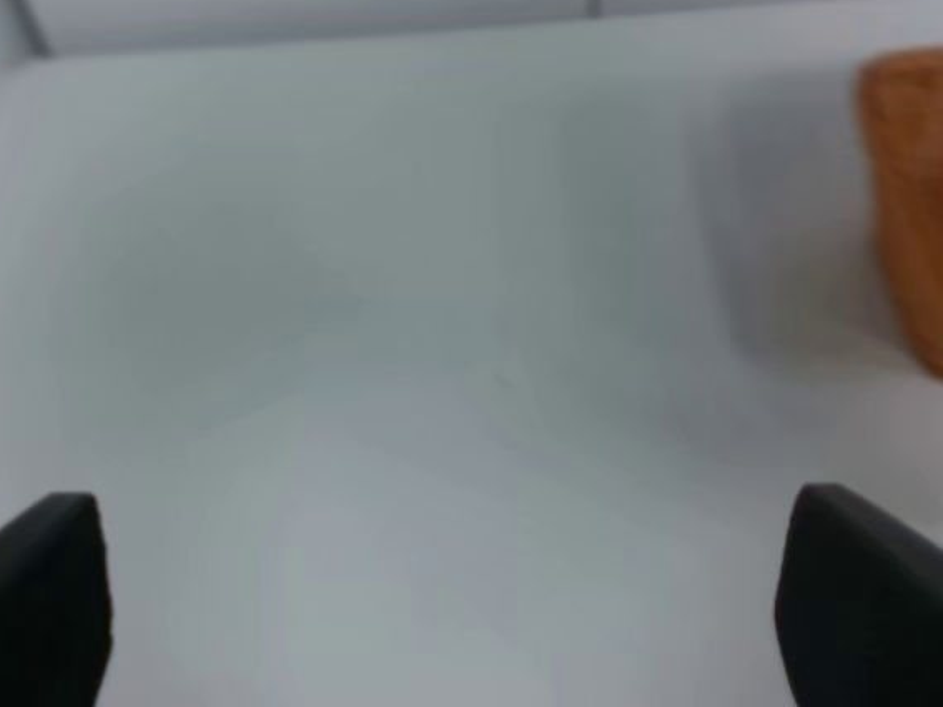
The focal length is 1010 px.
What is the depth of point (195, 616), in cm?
48.1
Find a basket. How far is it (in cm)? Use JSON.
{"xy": [910, 192], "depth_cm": 51.7}
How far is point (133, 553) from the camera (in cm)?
50.3
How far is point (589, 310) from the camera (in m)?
0.560
